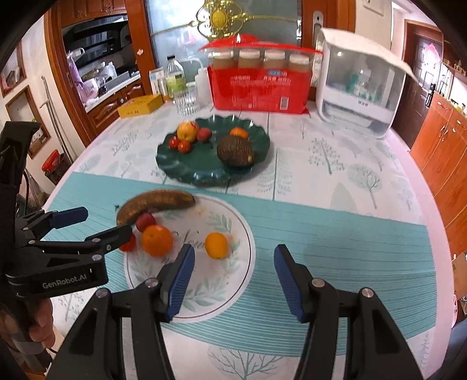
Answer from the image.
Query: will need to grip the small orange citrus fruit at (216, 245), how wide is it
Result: 3.0 cm
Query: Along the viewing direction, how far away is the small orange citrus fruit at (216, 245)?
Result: 21.9 cm
